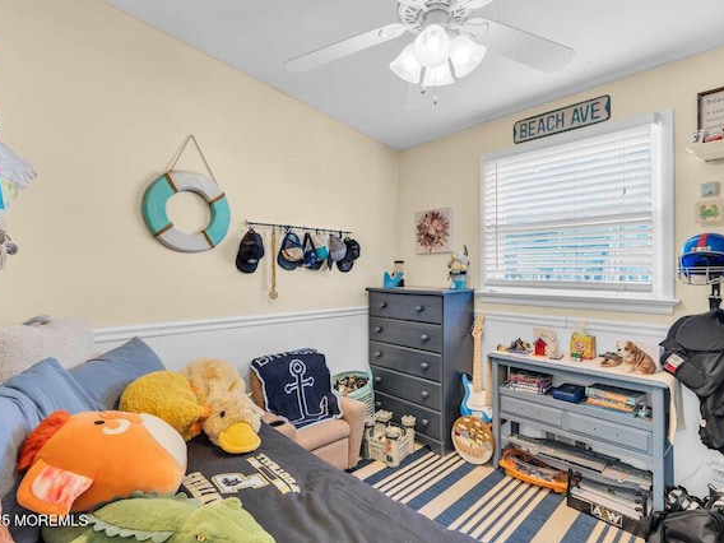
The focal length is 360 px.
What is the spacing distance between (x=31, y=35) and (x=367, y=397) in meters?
2.77

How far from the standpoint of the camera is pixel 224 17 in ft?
6.12

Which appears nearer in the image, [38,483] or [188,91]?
[38,483]

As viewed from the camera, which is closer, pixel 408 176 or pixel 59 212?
pixel 59 212

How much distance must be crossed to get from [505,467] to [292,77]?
2.88 metres

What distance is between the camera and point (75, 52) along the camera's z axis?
179cm

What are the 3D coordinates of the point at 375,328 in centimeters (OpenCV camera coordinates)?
(12, 48, 308)

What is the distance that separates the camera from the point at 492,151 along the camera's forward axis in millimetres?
2735

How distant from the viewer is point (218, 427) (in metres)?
1.45

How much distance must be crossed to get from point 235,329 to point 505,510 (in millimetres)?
1914

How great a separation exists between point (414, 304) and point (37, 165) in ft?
7.48

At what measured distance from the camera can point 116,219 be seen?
1920 millimetres

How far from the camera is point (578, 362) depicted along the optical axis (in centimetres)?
215

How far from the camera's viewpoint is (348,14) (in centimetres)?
175

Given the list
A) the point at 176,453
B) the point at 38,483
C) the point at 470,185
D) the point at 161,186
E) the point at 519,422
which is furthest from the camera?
the point at 470,185

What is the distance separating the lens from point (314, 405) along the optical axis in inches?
90.9

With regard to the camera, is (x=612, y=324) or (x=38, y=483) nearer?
(x=38, y=483)

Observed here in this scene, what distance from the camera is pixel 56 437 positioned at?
0.94 m

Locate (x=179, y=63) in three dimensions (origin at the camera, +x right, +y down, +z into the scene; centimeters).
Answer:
(-104, -119, 210)

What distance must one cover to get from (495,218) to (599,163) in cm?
74

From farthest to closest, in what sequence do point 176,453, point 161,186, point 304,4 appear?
point 161,186 > point 304,4 > point 176,453

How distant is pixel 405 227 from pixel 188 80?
2010mm

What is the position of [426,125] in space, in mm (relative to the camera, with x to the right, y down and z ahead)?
(515, -1158, 2888)
